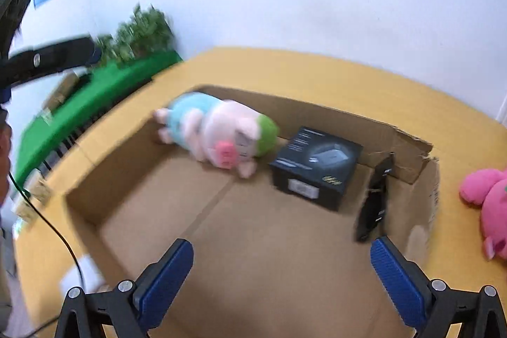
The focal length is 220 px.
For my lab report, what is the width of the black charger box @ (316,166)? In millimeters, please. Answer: 100 mm
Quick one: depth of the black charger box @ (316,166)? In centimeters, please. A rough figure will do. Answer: 26 cm
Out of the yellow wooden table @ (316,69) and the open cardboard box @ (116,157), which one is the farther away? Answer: the yellow wooden table
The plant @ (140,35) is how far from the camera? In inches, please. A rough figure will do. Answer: 30 in
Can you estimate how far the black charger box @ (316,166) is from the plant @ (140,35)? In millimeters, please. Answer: 1179 mm
